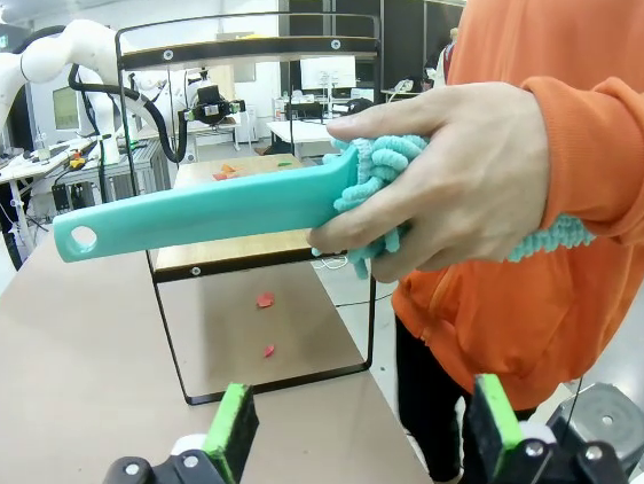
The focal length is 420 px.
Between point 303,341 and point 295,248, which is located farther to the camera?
point 303,341

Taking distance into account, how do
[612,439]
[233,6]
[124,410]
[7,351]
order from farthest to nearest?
[233,6] → [612,439] → [7,351] → [124,410]

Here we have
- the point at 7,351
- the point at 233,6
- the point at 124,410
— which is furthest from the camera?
the point at 233,6

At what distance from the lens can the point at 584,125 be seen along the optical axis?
0.168 meters

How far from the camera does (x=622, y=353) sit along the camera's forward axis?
150.7cm

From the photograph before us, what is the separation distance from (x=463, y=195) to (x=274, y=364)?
0.347 m

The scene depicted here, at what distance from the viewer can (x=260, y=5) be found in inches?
169.67

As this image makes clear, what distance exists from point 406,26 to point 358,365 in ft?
21.142

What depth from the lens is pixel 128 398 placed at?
1.325 ft

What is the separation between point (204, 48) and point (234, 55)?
24 millimetres

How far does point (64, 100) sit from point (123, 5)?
2026 mm

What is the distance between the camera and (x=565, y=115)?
16.9cm

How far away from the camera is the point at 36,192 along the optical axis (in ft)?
7.138

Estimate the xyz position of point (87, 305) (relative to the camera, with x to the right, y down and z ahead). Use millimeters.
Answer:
(-377, 97, 584)

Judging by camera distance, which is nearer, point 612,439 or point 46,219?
point 612,439

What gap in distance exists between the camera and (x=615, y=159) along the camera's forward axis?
0.553 feet

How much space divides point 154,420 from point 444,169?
37.5 cm

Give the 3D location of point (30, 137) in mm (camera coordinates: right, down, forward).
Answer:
(-3128, -1163, 3555)

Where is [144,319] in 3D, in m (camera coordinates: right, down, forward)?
(-0.254, 0.108, 0.546)

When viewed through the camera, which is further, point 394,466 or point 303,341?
point 303,341

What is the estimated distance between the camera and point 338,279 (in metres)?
2.346

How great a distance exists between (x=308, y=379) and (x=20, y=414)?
35.5 cm

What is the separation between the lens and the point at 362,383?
0.428 metres
